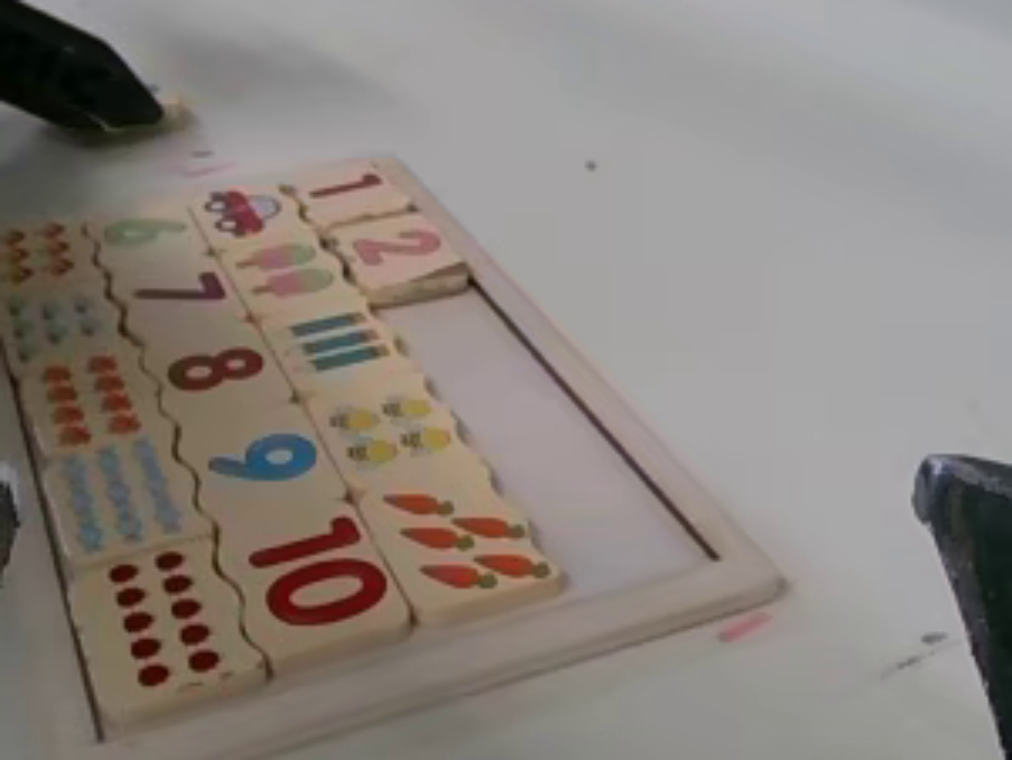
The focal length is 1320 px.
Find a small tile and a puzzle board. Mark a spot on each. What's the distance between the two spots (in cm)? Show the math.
Small tile: at (122, 496), depth ~ 25.9 cm
Puzzle board: at (472, 442), depth ~ 27.0 cm
Difference across the image ~ 7.1 cm
Depth difference = 27.0 - 25.9 = 1.1 cm
Total distance = sqrt(difference across the image**2 + depth difference**2) = sqrt(7.1**2 + 1.1**2) = 7.2 cm
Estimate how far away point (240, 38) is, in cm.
47.9
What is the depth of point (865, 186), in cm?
35.8
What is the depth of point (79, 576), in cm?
24.2
